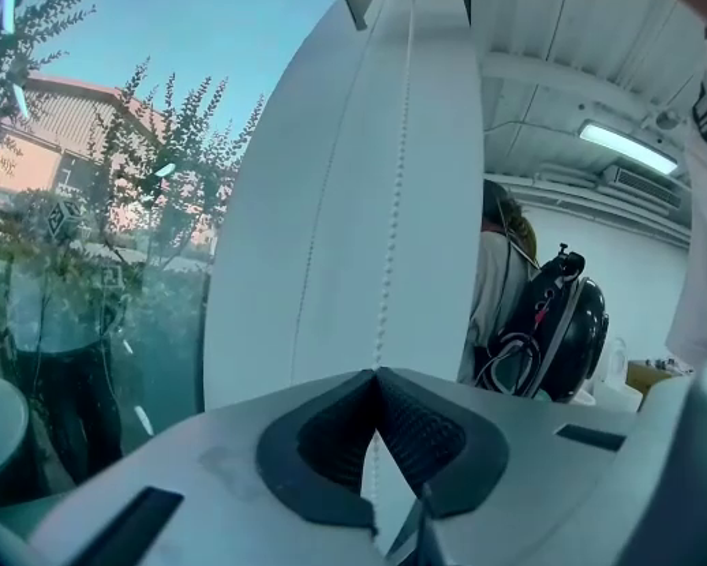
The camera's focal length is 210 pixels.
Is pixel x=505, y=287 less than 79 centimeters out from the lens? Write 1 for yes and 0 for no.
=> 1
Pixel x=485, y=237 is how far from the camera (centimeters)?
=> Around 49.6 centimeters.
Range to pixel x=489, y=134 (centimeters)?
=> Its depth is about 163.2 centimeters.
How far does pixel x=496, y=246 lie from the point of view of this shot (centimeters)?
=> 48.1 centimeters or so.
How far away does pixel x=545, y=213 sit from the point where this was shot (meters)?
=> 1.991 meters or so.
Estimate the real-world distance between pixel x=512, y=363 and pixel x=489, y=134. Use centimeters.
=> Close to 241.3 centimeters.
